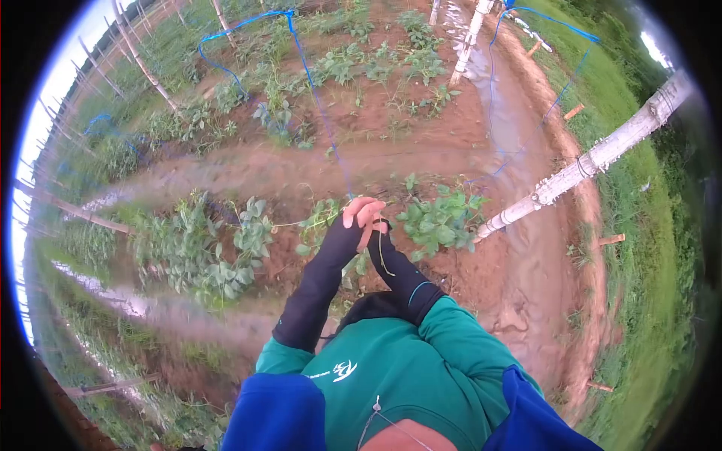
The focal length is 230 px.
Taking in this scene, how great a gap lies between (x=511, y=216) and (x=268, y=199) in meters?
1.366

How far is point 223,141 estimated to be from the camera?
1.518m

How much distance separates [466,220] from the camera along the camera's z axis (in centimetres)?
110.7

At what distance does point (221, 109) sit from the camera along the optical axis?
1415 millimetres

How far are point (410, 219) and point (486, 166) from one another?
911 mm

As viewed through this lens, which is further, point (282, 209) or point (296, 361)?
point (282, 209)

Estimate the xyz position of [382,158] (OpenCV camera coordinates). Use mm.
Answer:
(102, -473, 1462)

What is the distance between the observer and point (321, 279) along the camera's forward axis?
0.372 metres

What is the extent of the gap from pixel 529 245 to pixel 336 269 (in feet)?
5.063

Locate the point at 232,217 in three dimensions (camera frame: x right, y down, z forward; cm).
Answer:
(-88.2, -8.4, 133.3)

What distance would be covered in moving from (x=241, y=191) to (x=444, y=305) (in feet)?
5.087

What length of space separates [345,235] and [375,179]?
3.669ft

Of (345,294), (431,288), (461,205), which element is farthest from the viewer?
(345,294)

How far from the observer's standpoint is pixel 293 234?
1259mm

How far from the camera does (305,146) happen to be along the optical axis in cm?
146.4

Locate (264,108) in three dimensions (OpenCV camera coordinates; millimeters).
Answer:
(-733, -876, 1375)

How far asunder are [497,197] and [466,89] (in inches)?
35.08

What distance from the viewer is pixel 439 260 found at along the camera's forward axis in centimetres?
120.5

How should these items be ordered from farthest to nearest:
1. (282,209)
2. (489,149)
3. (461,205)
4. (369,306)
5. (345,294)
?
(489,149), (282,209), (345,294), (461,205), (369,306)

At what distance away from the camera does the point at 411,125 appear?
4.818ft

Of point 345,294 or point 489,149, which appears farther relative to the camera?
point 489,149

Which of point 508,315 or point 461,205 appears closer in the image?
point 461,205

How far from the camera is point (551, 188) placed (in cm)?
51.6
